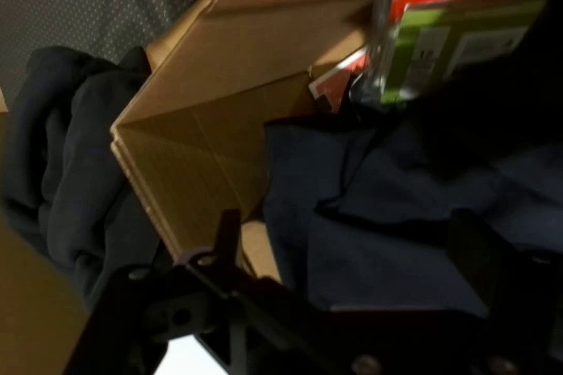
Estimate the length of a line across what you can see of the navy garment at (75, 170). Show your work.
Real span ≈ 31.9 cm
Endpoints: (69, 49), (83, 299)
Span in pixels = √((83 - 69)² + (299 - 49)²) = 250 px
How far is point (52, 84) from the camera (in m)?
0.483
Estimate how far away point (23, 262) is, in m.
0.626
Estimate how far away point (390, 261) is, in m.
0.266
